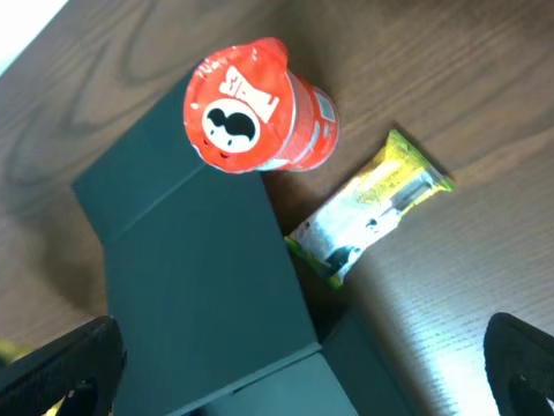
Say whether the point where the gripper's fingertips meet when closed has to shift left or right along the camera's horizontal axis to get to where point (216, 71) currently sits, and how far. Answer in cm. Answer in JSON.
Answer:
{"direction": "left", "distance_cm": 3.9}

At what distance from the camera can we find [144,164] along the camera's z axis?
14.24 inches

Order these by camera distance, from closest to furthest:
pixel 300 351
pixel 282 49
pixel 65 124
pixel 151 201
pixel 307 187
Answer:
pixel 282 49
pixel 300 351
pixel 307 187
pixel 151 201
pixel 65 124

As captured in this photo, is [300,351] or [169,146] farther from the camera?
[169,146]

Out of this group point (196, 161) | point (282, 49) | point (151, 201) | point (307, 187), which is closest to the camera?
point (282, 49)

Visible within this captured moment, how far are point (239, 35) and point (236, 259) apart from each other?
7.28 inches

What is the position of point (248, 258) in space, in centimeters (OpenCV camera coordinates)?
(-2.0, 3.6, 27.5)

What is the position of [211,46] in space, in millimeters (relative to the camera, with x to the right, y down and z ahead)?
(-56, -139, 324)

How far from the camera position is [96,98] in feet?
1.251

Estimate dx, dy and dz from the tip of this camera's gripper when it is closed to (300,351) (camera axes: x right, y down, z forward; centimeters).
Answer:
(1.0, 5.4, 13.4)

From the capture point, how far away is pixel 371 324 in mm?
292

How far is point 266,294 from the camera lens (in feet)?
0.840

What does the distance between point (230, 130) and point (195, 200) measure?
0.126 m

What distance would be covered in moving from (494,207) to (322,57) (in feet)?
0.550

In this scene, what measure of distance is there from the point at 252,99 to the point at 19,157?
35.6 cm

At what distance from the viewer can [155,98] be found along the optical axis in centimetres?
35.3

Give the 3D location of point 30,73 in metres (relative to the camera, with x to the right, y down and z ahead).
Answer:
(-0.265, -0.145, 0.415)

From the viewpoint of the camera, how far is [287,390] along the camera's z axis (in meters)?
0.292

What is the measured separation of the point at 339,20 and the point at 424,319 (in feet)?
0.768

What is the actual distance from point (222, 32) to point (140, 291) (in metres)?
0.235

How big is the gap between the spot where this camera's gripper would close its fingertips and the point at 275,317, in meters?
0.156

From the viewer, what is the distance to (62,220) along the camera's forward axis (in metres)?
0.415

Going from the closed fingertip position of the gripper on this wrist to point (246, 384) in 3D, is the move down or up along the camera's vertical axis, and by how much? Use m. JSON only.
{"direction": "down", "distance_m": 0.081}

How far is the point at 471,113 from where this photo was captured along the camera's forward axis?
25.0 cm

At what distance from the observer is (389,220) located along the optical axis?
0.256m

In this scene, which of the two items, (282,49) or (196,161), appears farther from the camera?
(196,161)

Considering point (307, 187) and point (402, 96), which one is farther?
point (307, 187)
